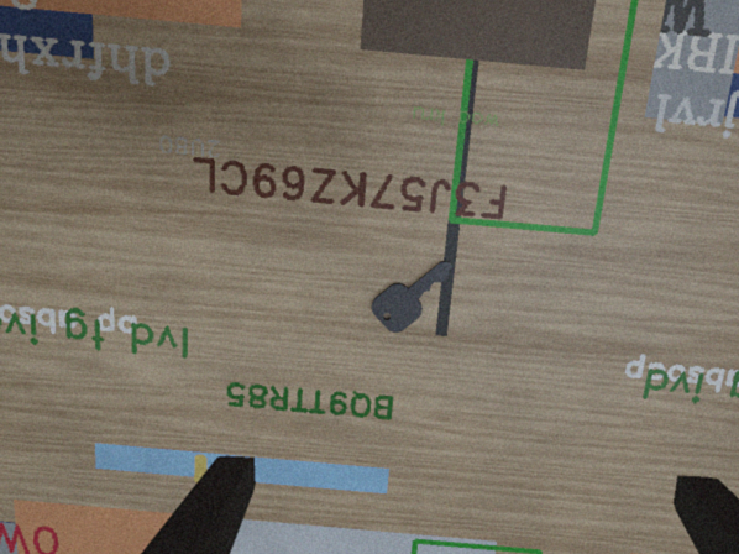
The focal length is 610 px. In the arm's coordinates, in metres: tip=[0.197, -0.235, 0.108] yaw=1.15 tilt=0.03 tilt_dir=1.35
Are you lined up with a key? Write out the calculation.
Key: at (407, 299)
Going straight down, the gripper lands at: (426, 244)
Gap right in the picture ≈ -0.010 m
Gap up in the picture ≈ -0.030 m
Picture right, in the arm's axes = (cos(yaw), sin(yaw)) = (cos(1.15), sin(1.15)) = (0.408, 0.913)
Picture up, in the arm's axes = (-sin(yaw), cos(yaw)) = (-0.913, 0.408)
Move = gap right × picture right + gap up × picture up = -0.010 × (0.408, 0.913) + (-0.030) × (-0.913, 0.408) = (0.023, -0.021) m
Target = tip + move = (0.197, -0.235) + (0.023, -0.021) = (0.220, -0.256) m
Length of the move = √(0.023² + (-0.021)²) = 0.031 m
Lined up (within 0.02 m)? 0.031 ≥ 0.02, so no
